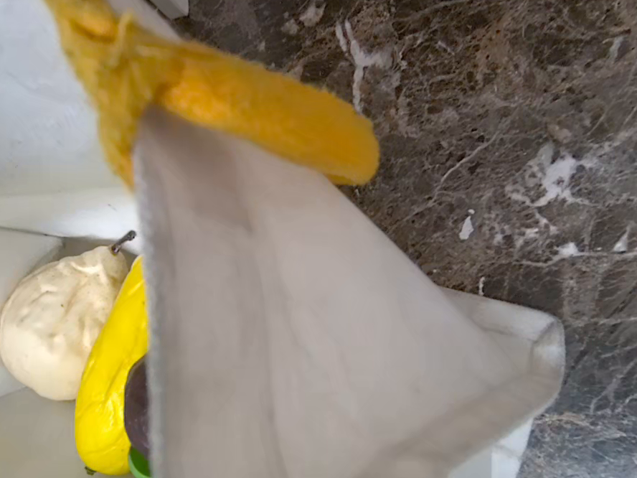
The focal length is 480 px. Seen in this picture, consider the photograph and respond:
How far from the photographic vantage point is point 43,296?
25.9cm

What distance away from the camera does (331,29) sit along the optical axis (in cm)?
29.3

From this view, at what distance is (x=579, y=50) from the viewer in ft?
0.826

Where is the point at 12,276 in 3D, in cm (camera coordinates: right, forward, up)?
(-17.5, 27.0, -2.1)

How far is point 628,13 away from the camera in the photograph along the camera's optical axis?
247 millimetres

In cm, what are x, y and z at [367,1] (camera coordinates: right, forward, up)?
(2.7, 28.8, 12.4)

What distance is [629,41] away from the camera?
0.245 m

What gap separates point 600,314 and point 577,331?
0.042ft

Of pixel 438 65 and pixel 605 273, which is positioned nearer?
pixel 605 273

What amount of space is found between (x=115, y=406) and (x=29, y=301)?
0.081 meters

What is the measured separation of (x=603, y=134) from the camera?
244mm

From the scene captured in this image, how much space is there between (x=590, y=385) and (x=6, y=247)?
1.022ft

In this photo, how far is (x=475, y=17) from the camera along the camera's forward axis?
0.882 feet

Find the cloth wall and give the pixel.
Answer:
(288,349)

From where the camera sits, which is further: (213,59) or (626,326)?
(626,326)

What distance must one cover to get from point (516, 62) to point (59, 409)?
0.313m

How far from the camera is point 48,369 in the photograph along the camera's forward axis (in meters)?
0.246

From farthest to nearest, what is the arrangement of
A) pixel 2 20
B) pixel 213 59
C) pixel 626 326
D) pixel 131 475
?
1. pixel 131 475
2. pixel 626 326
3. pixel 2 20
4. pixel 213 59
